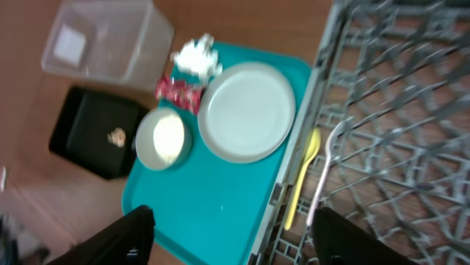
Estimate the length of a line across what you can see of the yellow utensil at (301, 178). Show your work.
Actual span ≈ 15.7 cm
Edge pixels: (285, 229), (318, 129)
Span in pixels = √((318 - 285)² + (229 - 129)²) = 105 px
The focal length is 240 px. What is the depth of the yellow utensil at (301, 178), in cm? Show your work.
Distance from the camera = focal length × actual span / span in pixels = 240 × 15.7 / 105 = 35.9 cm
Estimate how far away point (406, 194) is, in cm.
32.4
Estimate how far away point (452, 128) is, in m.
0.315
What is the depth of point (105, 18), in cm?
61.4
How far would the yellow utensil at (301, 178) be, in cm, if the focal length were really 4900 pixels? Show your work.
Distance from the camera = focal length × actual span / span in pixels = 4900 × 15.7 / 105 = 732.7 cm
